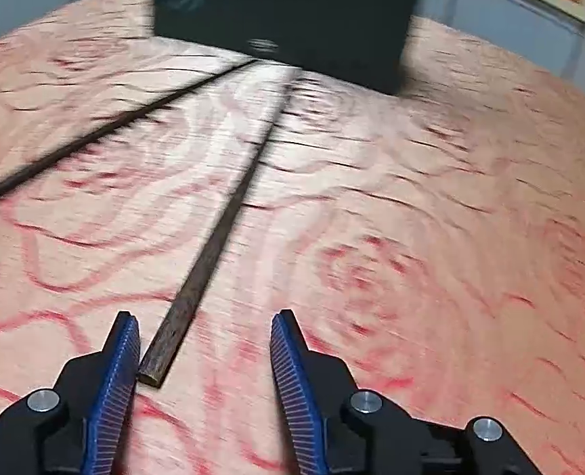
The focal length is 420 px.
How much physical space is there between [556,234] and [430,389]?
0.145 m

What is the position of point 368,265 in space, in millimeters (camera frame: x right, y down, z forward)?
(31, 11, 166)

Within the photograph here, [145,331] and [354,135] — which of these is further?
[354,135]

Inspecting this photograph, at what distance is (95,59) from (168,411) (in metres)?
0.257

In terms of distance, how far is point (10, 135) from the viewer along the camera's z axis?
0.182 m

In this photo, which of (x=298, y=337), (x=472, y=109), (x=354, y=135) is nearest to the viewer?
(x=298, y=337)

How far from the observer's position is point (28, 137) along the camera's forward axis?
0.602 feet

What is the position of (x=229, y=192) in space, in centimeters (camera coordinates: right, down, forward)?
(-2.7, -2.0, 18.0)

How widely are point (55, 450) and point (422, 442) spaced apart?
0.239 ft

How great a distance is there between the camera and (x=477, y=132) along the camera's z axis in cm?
27.5

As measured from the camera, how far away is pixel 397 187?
20.7cm

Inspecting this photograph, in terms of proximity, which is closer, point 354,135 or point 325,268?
point 325,268

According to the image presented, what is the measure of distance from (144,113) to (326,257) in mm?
132

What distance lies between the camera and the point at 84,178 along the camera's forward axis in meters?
0.170

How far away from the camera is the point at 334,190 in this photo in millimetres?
195

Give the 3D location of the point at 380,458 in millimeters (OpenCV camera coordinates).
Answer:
(18, 40, 68)

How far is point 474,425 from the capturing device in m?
0.077

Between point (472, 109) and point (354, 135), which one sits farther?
point (472, 109)

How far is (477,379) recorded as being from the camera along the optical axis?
138 mm

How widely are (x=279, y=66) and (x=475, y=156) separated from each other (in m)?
0.151

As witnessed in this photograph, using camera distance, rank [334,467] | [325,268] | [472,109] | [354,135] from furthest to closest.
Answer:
[472,109] → [354,135] → [325,268] → [334,467]

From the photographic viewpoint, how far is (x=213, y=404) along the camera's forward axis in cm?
11.5

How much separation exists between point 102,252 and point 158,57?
188mm
